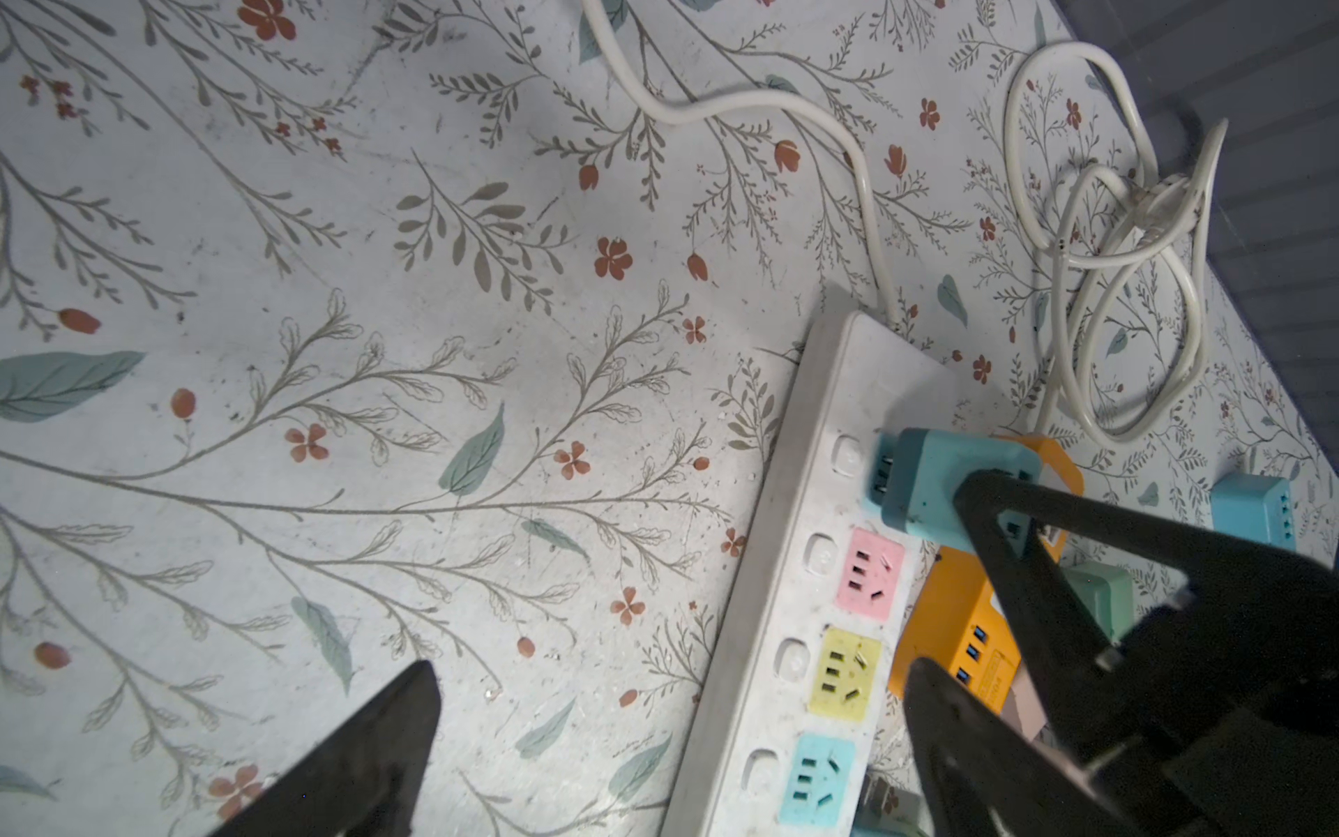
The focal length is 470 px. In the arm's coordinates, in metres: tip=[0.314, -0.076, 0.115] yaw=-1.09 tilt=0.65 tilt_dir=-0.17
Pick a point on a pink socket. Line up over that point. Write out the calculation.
Pink socket: at (870, 573)
Spot straight below the gripper: (562, 561)
Error right in the image ≈ 0.132 m
Error up in the image ≈ -0.013 m
Image right, in the arm's axes = (cos(yaw), sin(yaw)) = (cos(-1.09), sin(-1.09)) = (0.462, -0.887)
Image up, in the arm's axes = (-sin(yaw), cos(yaw)) = (0.887, 0.462)
Move = error right × image right + error up × image up = 0.132 × (0.462, -0.887) + (-0.013) × (0.887, 0.462) = (0.049, -0.123) m
Goal = tip + move = (0.314, -0.076) + (0.049, -0.123) = (0.363, -0.199) m
Length of the move = √(0.049² + (-0.123)²) = 0.132 m
Lined up already (within 0.02 m)? 0.132 ≥ 0.02, so no
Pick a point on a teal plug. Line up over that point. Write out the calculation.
Teal plug: at (943, 485)
Spot straight below the gripper: (562, 561)
Error right in the image ≈ 0.136 m
Error up in the image ≈ 0.028 m
Image right, in the arm's axes = (cos(yaw), sin(yaw)) = (cos(-1.09), sin(-1.09)) = (0.462, -0.887)
Image up, in the arm's axes = (-sin(yaw), cos(yaw)) = (0.887, 0.462)
Move = error right × image right + error up × image up = 0.136 × (0.462, -0.887) + 0.028 × (0.887, 0.462) = (0.088, -0.108) m
Goal = tip + move = (0.314, -0.076) + (0.088, -0.108) = (0.402, -0.184) m
Length of the move = √(0.088² + (-0.108)²) = 0.139 m
Lined up already (within 0.02 m)? 0.139 ≥ 0.02, so no
